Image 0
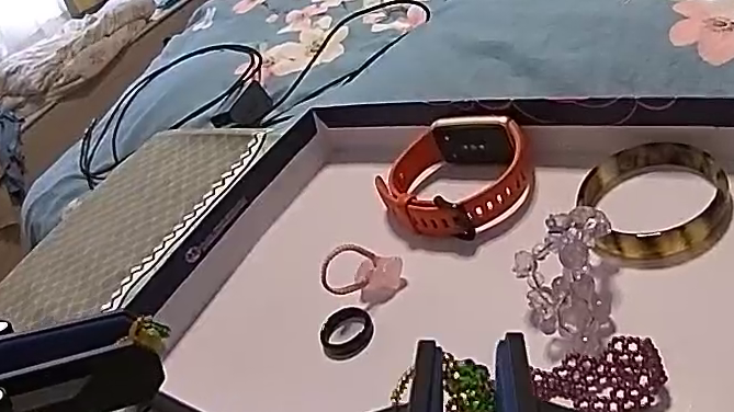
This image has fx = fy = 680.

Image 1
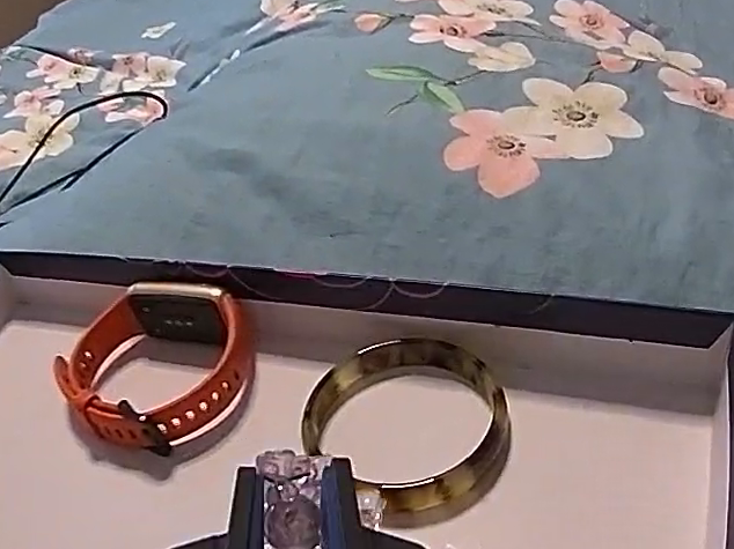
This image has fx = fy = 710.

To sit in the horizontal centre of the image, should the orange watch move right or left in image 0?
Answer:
Left
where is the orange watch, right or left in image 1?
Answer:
Left
